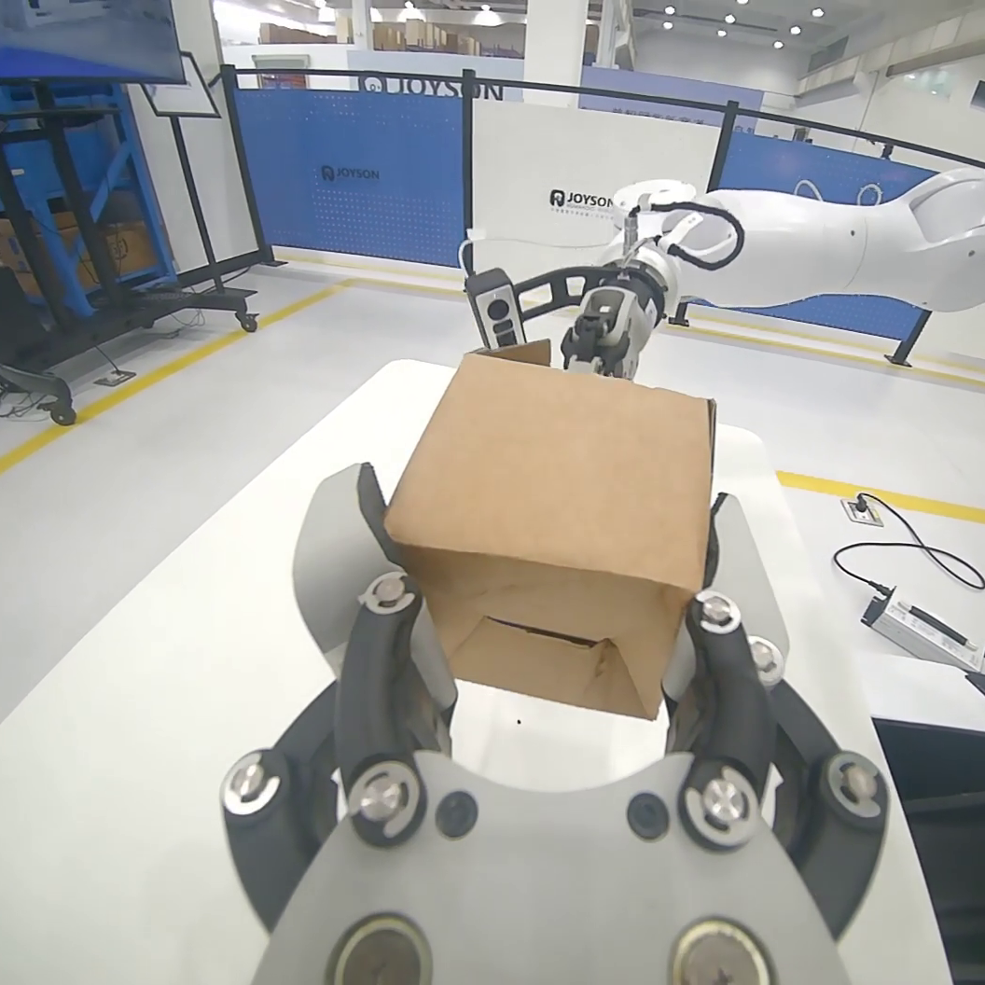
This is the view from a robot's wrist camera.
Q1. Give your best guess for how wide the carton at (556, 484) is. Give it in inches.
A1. 2.9

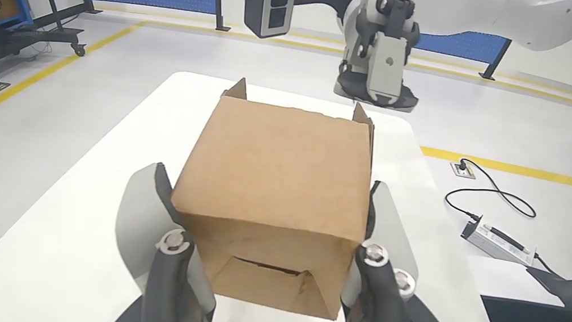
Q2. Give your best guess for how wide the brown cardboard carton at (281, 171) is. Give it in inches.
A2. 3.0

